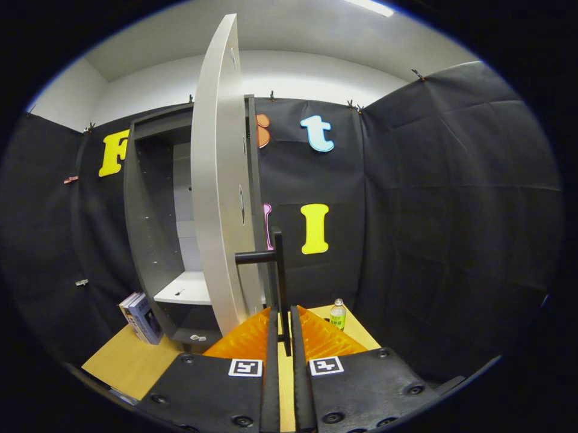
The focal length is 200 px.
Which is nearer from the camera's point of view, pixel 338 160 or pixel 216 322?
pixel 216 322

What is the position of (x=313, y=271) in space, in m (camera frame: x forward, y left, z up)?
(1.136, -0.152, -0.378)

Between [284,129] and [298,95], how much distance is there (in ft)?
1.18

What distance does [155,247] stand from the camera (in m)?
0.53

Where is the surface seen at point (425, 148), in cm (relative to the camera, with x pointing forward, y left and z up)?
(70.0, -63.1, 36.9)

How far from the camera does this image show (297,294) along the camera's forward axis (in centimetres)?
112.7

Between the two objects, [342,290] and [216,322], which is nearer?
[216,322]

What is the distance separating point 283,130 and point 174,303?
1.10 m

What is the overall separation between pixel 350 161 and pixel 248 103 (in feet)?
2.80

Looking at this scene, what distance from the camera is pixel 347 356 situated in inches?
2.35

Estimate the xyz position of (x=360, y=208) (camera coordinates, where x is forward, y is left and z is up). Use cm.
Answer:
(116.3, -44.0, 5.6)

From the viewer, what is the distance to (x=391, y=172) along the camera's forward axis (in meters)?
0.96

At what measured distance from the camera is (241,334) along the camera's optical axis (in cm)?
9.0

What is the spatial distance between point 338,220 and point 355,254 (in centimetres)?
28.2

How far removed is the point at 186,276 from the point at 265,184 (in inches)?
25.80

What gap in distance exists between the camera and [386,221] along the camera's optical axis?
1.04 meters

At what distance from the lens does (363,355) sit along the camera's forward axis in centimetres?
5.9

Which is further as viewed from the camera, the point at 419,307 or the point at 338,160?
the point at 338,160

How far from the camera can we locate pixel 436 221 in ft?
2.27

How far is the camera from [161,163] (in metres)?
0.59

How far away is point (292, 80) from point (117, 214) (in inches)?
56.19
